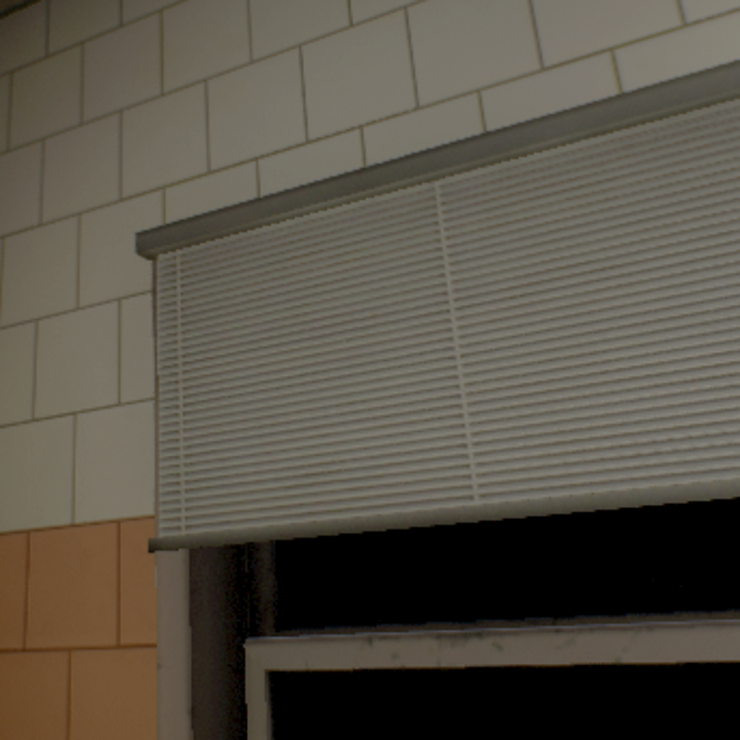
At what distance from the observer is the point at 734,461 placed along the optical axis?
1.01 m

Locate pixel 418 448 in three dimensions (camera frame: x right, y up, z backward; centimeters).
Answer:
(8, -13, -118)

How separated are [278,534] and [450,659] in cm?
39

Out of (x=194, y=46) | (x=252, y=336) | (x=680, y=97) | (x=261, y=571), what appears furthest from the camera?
(x=194, y=46)

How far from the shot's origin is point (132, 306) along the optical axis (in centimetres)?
156

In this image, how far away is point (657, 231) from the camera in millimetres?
1105

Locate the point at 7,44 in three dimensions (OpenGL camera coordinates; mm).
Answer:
(-1030, 926, -1909)

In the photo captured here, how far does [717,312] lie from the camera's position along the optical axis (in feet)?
3.45

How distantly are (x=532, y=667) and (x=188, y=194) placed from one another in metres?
1.21

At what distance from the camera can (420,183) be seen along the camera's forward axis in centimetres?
127

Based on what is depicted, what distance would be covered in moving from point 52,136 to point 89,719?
4.57 feet

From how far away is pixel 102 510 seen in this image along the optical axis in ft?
4.86

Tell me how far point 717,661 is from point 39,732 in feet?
4.29

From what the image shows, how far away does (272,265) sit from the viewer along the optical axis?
53.3 inches

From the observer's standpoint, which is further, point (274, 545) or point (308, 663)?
point (274, 545)

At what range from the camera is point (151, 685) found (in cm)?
136

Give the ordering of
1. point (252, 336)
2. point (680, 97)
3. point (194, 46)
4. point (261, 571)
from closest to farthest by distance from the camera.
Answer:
point (680, 97) → point (252, 336) → point (261, 571) → point (194, 46)

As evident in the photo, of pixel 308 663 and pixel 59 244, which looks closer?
pixel 308 663

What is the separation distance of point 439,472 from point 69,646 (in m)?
0.90

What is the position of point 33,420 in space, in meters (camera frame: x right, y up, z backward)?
(-0.79, -0.12, -1.60)

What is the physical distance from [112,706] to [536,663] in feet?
2.74

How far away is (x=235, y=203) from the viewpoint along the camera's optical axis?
1.51 m

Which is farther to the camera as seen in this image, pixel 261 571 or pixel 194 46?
pixel 194 46
